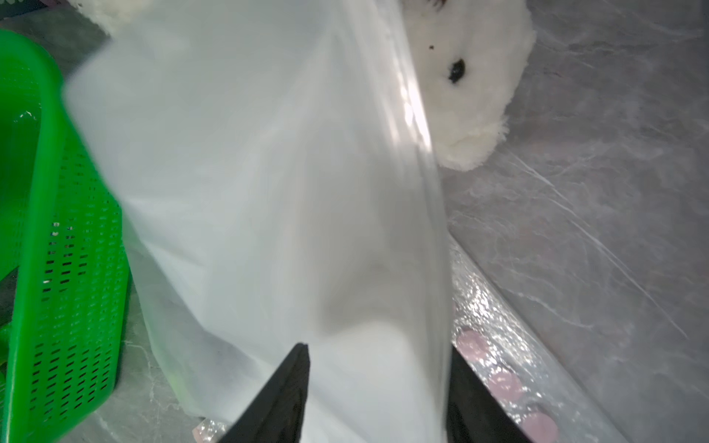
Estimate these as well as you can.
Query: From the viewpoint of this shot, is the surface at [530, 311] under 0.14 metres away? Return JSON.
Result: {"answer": false}
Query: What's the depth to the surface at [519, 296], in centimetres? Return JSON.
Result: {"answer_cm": 21.6}
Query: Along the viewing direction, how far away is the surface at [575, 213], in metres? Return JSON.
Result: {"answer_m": 0.209}
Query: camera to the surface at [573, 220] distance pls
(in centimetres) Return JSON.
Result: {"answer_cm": 20.9}
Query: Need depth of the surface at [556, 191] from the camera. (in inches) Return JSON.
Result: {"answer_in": 8.3}
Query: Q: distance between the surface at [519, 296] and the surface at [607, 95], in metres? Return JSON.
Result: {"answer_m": 0.174}
